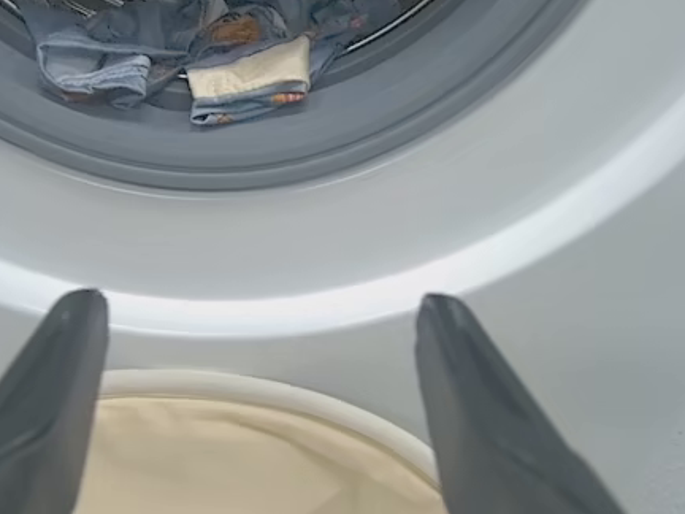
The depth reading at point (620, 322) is 41 centimetres.
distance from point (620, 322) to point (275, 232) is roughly 18 centimetres
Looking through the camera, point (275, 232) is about 39 centimetres away.
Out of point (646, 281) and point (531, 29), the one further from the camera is point (646, 281).
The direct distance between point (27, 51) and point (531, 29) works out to 23 centimetres.
